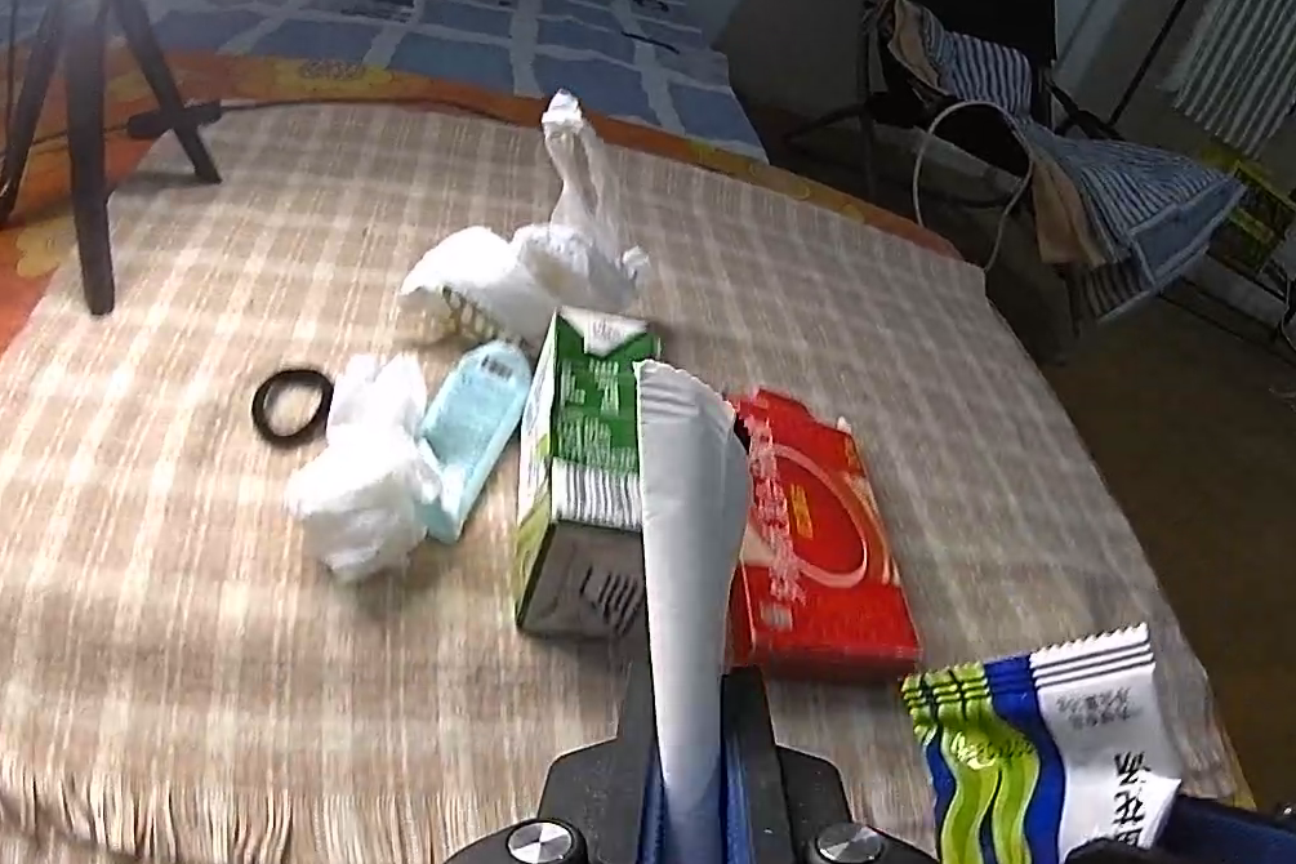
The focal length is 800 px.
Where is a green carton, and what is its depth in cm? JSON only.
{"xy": [582, 495], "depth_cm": 24.4}
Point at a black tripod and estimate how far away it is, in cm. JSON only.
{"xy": [94, 1], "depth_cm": 23.7}
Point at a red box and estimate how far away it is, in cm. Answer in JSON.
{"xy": [818, 600], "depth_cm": 30.7}
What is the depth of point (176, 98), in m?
0.333
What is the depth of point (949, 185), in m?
1.900
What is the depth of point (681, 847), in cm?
9.3
